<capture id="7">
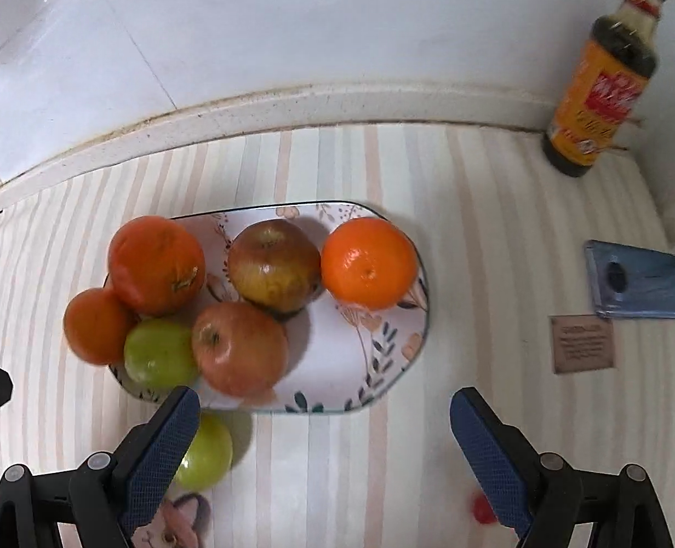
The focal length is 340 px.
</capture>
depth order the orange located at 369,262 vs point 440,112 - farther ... point 440,112
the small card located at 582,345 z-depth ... 9.1in
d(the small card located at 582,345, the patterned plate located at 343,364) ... 8.2in
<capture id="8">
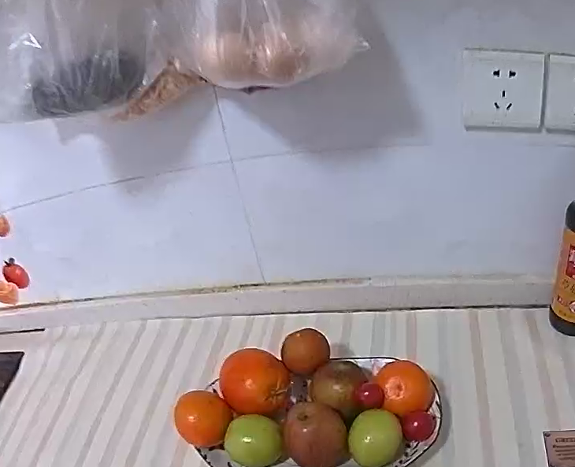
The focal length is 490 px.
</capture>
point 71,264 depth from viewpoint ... 28.4in
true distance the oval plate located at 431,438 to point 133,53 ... 19.1in
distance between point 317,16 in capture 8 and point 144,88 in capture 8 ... 7.7in
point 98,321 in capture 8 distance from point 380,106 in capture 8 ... 21.7in
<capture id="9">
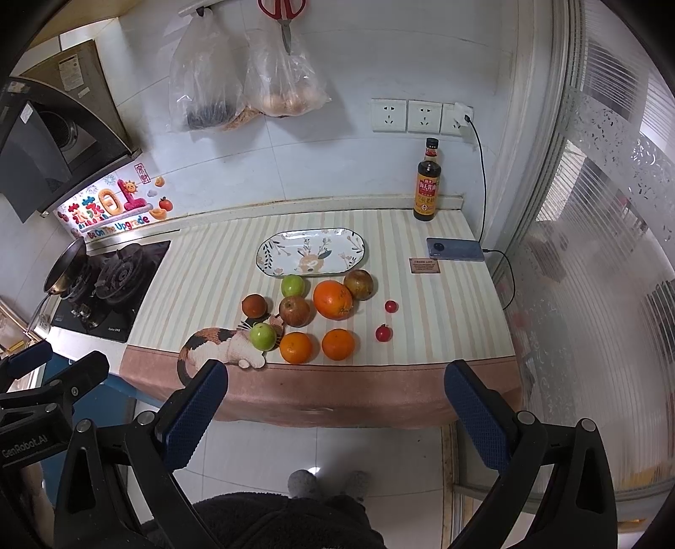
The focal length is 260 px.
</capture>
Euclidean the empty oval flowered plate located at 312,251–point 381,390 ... 15.3in
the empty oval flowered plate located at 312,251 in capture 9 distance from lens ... 26.6in
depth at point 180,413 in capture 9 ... 2.8in
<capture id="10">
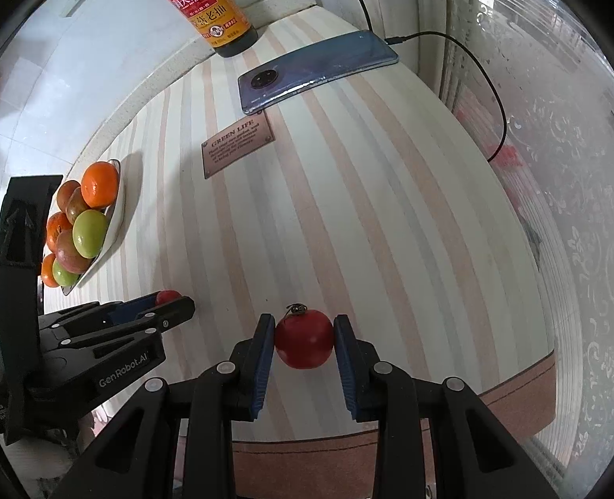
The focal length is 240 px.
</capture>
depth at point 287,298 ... 6.3in
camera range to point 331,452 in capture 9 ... 40.5in
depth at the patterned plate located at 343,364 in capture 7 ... 9.3in
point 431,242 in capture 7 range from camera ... 10.8in
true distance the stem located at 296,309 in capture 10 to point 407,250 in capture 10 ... 3.0in
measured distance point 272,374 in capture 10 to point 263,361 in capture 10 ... 3.1in
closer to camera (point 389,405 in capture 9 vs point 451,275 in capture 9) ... point 389,405 in capture 9
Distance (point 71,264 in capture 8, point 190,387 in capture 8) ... 11.5in
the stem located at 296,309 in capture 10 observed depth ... 4.6in
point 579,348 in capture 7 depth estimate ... 9.1in
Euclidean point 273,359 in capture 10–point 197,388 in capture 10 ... 3.9in
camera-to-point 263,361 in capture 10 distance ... 3.4in
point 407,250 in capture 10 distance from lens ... 5.6in
